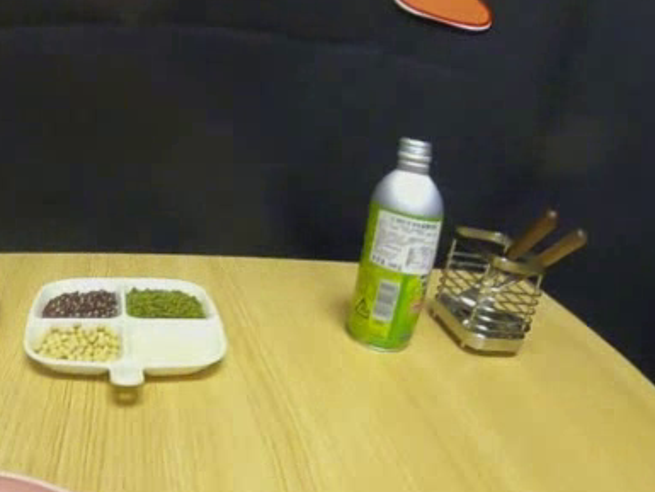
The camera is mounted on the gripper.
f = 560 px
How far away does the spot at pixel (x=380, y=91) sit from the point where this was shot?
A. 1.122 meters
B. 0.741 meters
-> B. 0.741 meters
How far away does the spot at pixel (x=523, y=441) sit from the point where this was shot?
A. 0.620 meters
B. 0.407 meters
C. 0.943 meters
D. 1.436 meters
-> B. 0.407 meters
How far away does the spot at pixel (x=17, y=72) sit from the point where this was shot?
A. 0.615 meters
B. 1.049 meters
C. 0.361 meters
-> A. 0.615 meters
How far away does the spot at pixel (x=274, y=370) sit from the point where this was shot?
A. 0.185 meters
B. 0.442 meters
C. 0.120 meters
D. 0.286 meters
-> B. 0.442 meters
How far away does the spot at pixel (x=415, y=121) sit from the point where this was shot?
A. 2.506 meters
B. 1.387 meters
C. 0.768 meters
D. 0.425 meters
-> C. 0.768 meters
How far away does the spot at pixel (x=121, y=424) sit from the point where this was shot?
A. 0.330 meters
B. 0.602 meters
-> A. 0.330 meters
